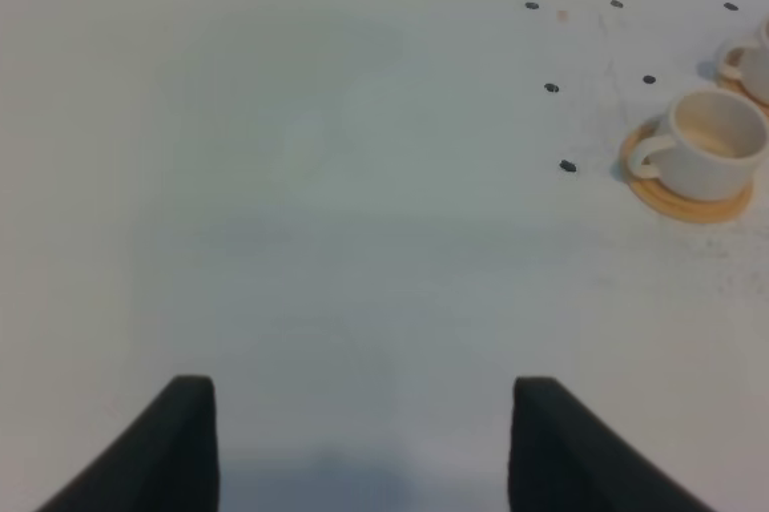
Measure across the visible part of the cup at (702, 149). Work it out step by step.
True span ≈ 5.5 cm
Opposite edges: (674, 192), (738, 96)
Span in pixels = √((738 − 674)² + (192 − 96)²) = 115 px
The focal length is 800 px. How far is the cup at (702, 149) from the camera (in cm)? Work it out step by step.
Depth = focal length × true span / span in pixels = 800 × 5.5 / 115 = 38.3 cm
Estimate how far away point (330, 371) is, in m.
0.345
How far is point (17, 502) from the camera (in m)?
0.306
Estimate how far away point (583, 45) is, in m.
0.486
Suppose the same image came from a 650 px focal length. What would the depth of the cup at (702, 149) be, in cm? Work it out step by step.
Depth = focal length × true span / span in pixels = 650 × 5.5 / 115 = 31.1 cm
